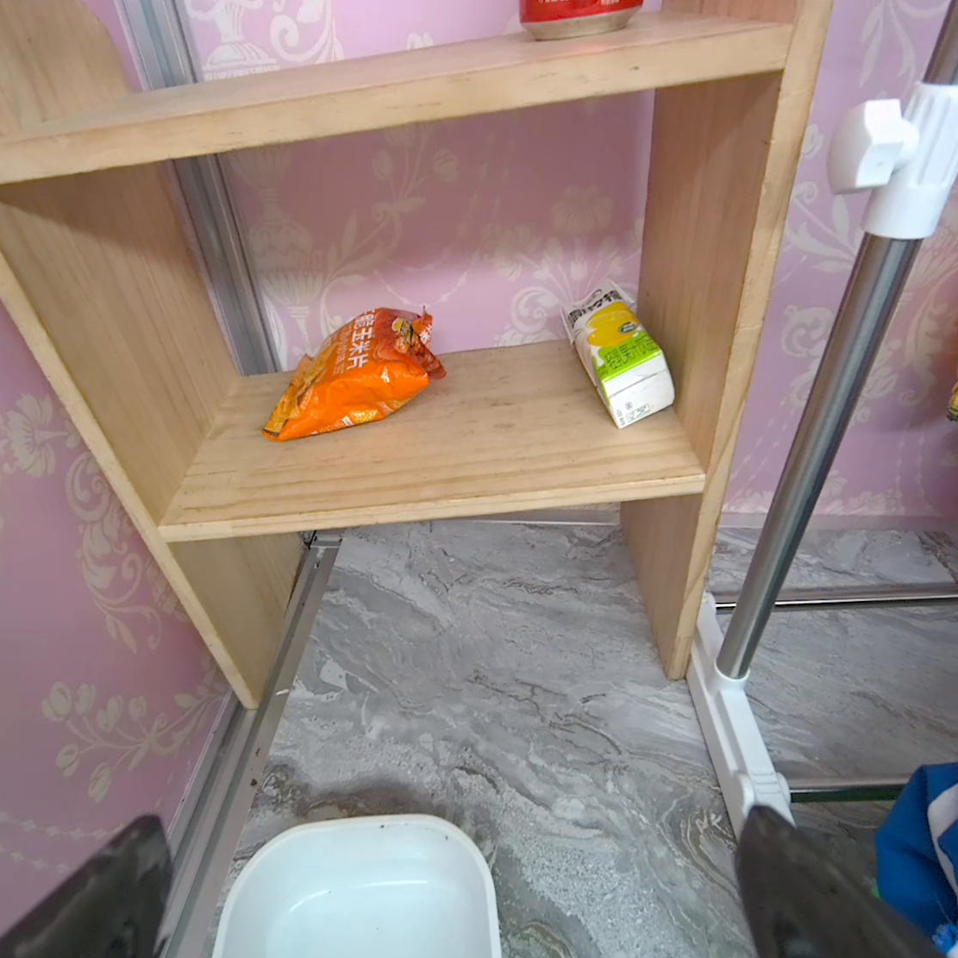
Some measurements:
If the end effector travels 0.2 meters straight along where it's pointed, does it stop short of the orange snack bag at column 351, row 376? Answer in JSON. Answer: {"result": true}
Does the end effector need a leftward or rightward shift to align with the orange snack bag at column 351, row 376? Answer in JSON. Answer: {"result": "left"}
